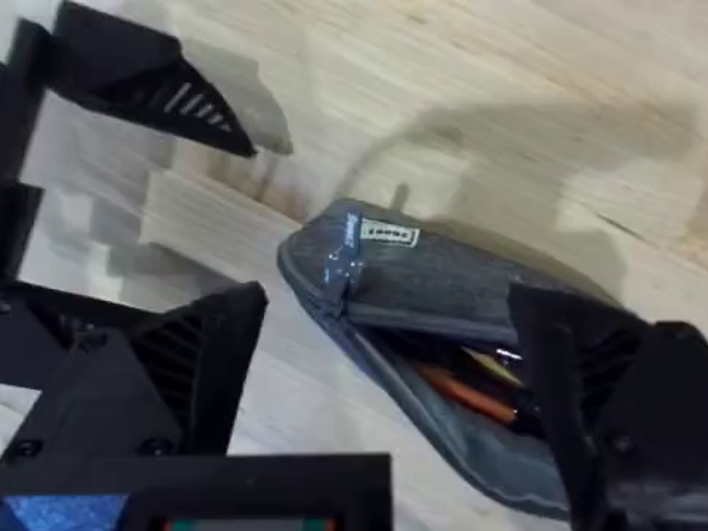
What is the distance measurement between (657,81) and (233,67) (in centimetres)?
25.6

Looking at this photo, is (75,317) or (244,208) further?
(244,208)

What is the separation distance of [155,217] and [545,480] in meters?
0.289

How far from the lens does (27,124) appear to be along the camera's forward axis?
238 mm

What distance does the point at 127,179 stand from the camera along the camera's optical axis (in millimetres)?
369

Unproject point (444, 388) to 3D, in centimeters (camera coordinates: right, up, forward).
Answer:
(5.4, -7.4, 32.1)

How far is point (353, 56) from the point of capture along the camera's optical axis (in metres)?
0.330

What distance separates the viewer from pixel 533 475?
0.912 feet

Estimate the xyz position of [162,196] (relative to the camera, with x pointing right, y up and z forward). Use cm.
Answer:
(-12.7, 4.6, 36.7)

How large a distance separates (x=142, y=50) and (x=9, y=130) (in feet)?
0.215

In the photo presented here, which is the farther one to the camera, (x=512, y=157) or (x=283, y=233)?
(x=283, y=233)

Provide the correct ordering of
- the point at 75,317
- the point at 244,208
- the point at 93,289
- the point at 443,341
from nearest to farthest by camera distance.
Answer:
1. the point at 75,317
2. the point at 443,341
3. the point at 244,208
4. the point at 93,289

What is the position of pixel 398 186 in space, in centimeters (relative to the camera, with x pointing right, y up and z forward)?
(2.9, 5.0, 33.8)

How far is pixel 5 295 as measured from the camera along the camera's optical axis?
0.249 m

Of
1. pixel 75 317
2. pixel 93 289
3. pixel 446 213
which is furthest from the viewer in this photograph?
pixel 93 289

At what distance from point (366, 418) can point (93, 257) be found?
0.218 meters

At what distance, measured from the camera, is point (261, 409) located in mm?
380

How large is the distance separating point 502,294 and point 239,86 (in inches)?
8.29

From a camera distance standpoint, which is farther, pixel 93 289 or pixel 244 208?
pixel 93 289

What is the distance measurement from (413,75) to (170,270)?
0.206 m

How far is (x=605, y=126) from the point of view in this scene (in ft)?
1.019

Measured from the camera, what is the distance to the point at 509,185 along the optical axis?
32.6cm

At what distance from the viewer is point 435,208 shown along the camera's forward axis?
1.104ft
